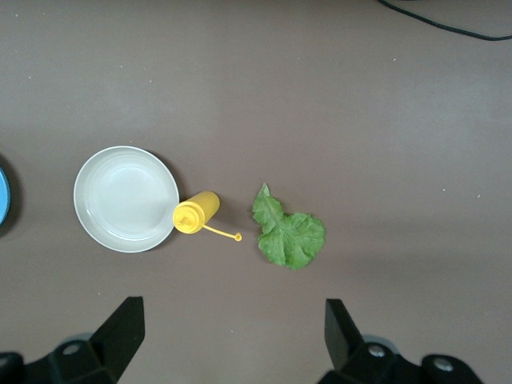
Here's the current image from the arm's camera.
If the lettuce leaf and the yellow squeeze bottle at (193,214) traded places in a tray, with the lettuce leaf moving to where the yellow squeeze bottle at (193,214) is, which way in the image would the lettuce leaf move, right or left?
left
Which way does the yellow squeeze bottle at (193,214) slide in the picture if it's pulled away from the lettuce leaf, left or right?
left
